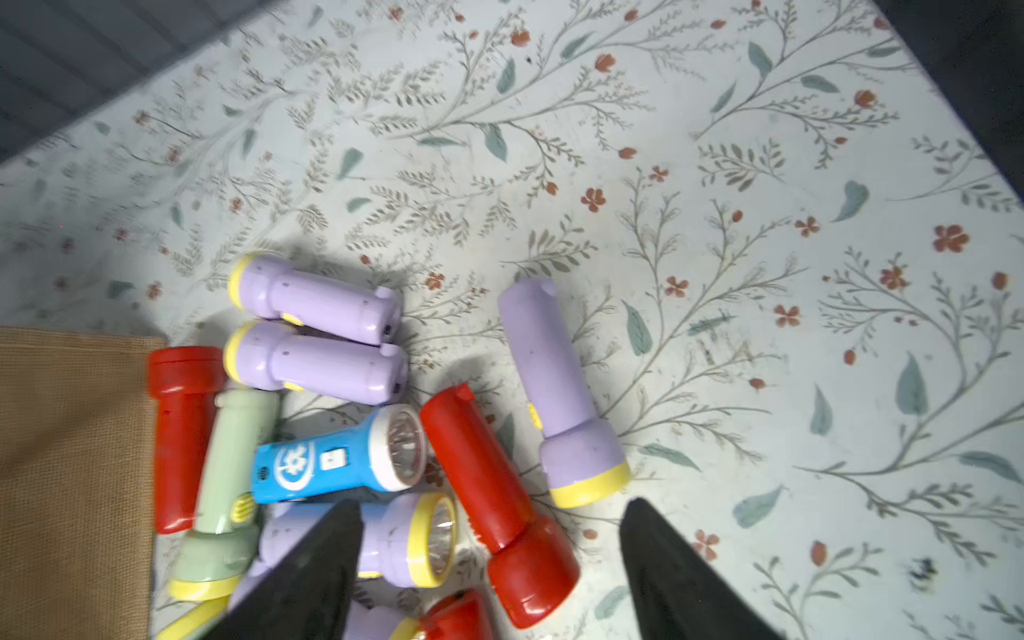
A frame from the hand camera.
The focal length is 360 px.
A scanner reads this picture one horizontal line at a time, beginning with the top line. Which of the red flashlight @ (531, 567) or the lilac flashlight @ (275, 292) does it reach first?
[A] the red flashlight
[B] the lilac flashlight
[B]
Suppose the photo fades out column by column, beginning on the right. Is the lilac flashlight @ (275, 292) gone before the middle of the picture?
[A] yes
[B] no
[B]
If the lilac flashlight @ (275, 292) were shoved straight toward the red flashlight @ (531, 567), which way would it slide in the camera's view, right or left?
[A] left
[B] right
[B]
